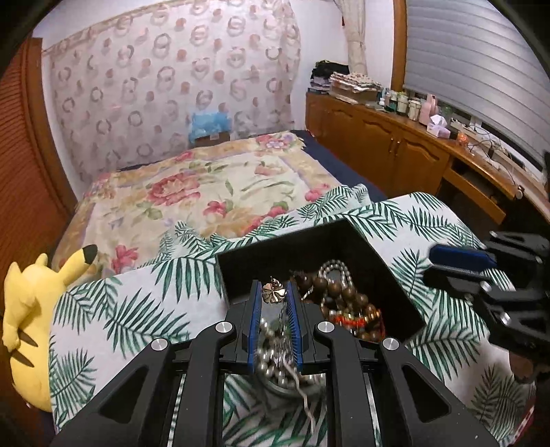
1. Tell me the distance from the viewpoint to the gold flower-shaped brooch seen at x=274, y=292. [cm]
12.3 cm.
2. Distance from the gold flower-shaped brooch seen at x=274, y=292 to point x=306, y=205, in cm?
66.8 cm.
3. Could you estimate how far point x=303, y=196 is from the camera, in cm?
80.6 cm.
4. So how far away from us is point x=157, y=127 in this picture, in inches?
58.0 in.
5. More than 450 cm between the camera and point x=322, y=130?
Nope.
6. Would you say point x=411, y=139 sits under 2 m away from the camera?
Yep.
